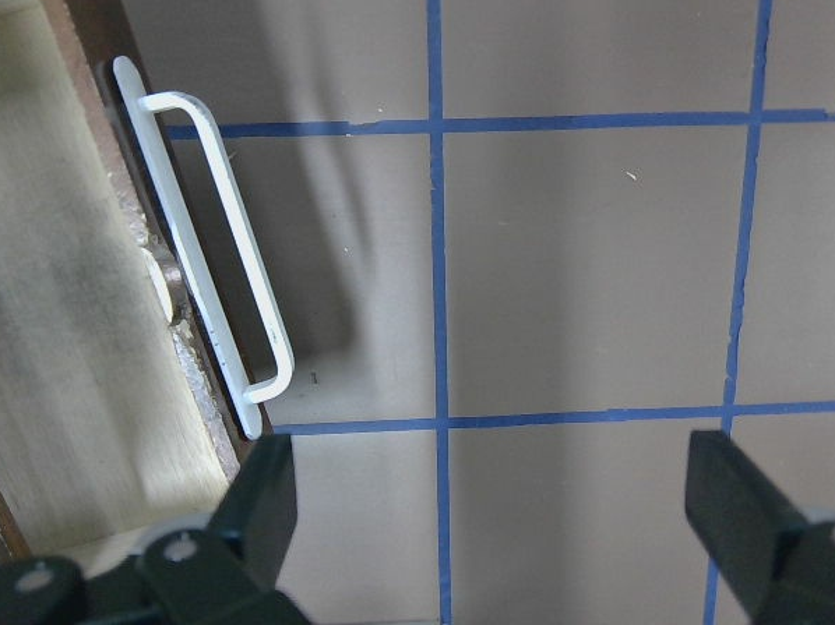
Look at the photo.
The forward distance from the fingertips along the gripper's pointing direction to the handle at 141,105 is 6.9in.
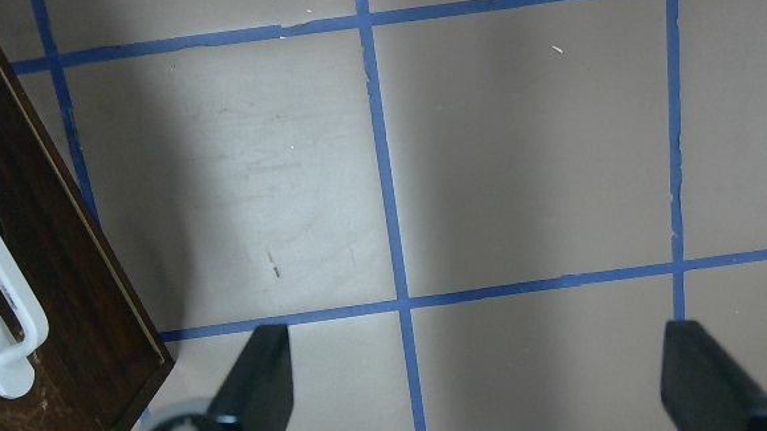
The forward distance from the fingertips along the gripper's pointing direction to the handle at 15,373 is 6.6in.
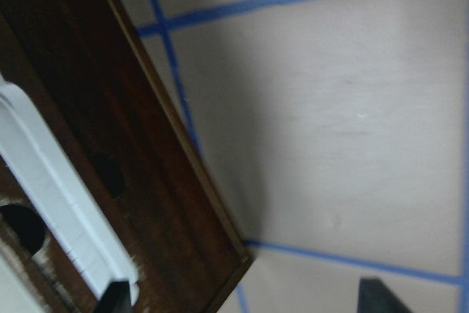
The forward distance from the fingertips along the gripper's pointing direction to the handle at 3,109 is 3.7in.
